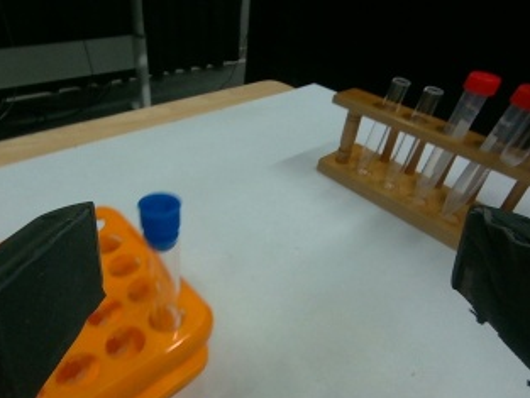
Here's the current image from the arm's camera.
Prompt: The blue cap: how wide?
Response: 0.014 m

Prompt: What is the real-world size of the blue cap at its longest?
Response: 0.022 m

